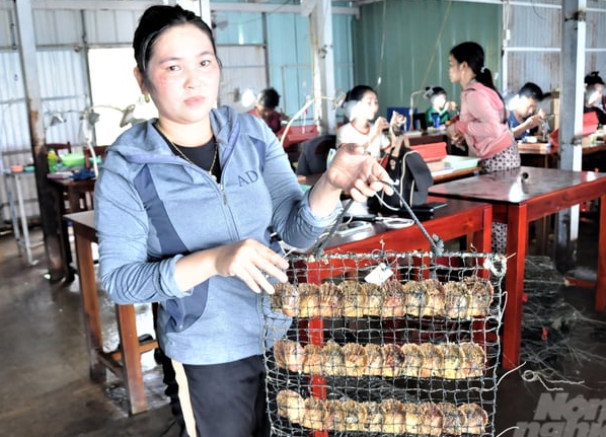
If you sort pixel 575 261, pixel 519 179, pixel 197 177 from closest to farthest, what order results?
1. pixel 197 177
2. pixel 519 179
3. pixel 575 261

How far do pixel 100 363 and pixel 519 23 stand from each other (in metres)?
9.21

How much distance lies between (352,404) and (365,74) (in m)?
11.7

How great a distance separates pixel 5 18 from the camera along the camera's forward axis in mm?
8224

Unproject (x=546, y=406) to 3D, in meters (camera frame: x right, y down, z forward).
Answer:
(1.13, 0.87, 2.87)

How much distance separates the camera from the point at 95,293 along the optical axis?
347cm

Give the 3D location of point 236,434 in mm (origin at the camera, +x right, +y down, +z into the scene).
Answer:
(-164, 534, 1555)

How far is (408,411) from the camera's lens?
1.55m

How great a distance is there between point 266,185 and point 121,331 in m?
1.74

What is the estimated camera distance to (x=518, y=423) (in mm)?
2757

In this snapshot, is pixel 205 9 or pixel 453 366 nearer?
pixel 453 366

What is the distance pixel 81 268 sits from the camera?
3.39 meters

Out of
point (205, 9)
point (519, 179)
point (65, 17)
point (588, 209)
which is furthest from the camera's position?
point (65, 17)

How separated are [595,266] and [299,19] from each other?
8113mm

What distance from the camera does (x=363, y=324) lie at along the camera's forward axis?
3.39 metres

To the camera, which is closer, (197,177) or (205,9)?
(197,177)

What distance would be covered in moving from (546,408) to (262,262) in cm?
221

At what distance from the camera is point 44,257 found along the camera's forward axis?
6.48m

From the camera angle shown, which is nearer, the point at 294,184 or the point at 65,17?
the point at 294,184

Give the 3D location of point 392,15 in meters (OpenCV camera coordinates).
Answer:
(1.71, -3.87, 11.95)

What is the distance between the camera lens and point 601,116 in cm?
758

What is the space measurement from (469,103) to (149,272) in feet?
10.9

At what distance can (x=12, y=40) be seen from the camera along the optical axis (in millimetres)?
8228
